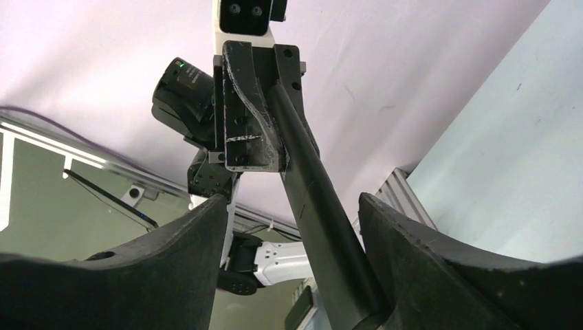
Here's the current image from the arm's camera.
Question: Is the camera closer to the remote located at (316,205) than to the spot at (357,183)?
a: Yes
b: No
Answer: a

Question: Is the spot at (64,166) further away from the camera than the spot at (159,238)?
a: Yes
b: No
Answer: a

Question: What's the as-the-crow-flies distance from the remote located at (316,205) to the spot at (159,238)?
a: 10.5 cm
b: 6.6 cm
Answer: b

